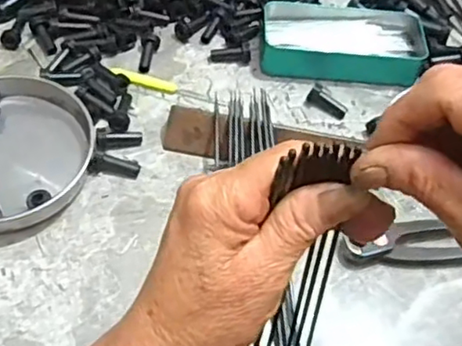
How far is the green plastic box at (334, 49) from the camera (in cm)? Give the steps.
Opposite edges: (261, 38), (429, 52)
Physical size ~ 16.0 cm
Size in the image = sqrt((429 - 261)**2 + (52 - 38)**2) = 169 px
Focal length ~ 620 px
Depth = focal length * physical size / size in the image = 620 * 16.0 / 169 = 58.7 cm
